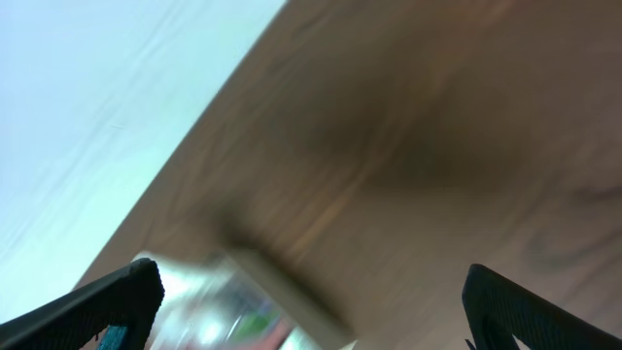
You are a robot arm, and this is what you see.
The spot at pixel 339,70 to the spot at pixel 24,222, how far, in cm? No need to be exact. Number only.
57

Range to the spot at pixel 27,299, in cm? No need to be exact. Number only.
61

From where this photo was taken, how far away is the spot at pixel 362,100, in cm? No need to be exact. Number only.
46

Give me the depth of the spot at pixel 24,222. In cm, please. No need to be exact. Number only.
52

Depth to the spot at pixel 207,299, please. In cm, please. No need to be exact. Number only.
37

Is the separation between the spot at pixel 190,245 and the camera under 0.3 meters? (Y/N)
N

